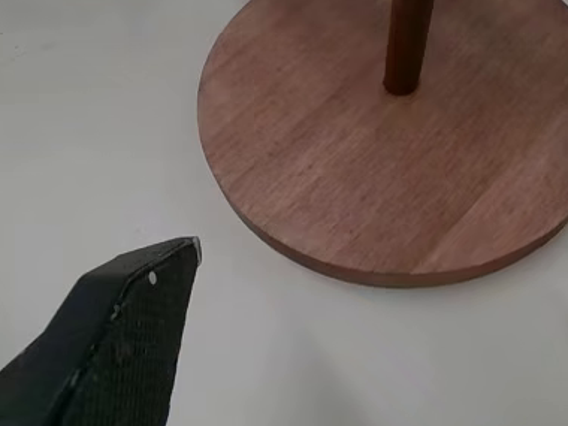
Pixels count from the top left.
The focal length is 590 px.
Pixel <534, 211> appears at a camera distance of 171 mm.
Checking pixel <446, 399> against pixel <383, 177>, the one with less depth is pixel <446, 399>.
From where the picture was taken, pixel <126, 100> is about 224 mm away.
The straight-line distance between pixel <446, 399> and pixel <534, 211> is 61 mm.
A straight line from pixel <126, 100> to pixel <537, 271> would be 155 mm long.
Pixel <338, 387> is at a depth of 165 mm.
